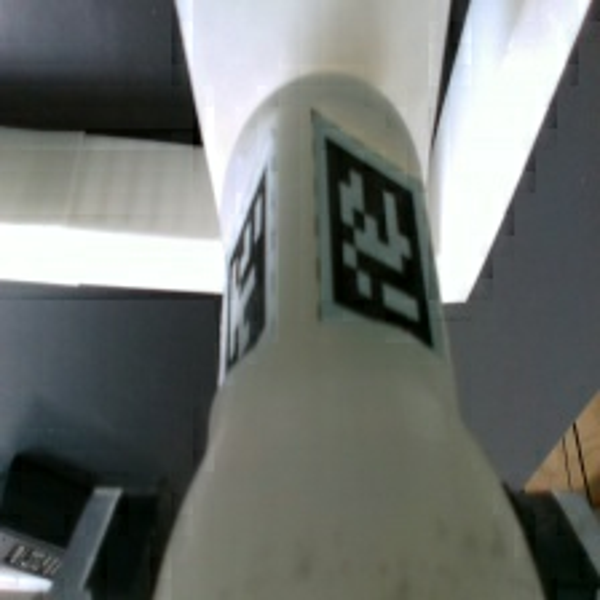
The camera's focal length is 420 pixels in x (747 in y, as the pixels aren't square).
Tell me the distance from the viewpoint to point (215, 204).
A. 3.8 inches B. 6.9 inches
B.
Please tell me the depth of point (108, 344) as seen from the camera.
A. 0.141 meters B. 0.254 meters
B.
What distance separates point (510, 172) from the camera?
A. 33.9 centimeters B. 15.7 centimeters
B.
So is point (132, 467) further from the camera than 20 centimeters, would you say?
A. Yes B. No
A.
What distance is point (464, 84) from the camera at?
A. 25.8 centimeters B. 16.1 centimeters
B.
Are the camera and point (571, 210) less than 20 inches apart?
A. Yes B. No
A.
